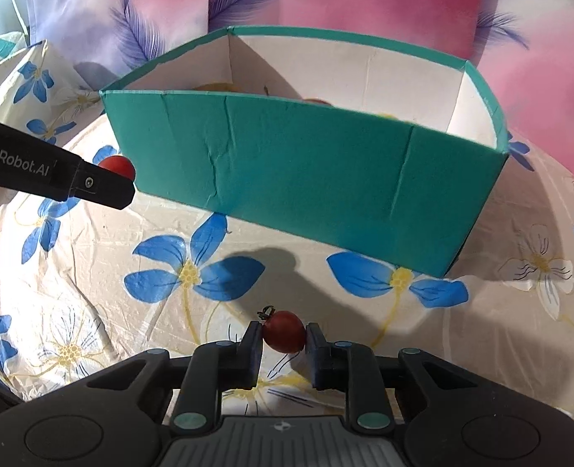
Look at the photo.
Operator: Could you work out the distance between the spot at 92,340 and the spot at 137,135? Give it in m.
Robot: Approx. 0.155 m.
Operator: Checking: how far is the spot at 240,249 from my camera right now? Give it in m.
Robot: Approx. 0.226 m.
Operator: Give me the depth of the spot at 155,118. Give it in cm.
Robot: Approx. 19.2 cm.
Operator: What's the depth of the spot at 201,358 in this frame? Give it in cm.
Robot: Approx. 8.3 cm.
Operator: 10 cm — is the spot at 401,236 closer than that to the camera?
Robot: No.
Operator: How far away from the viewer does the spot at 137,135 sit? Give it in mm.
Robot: Approx. 214 mm.
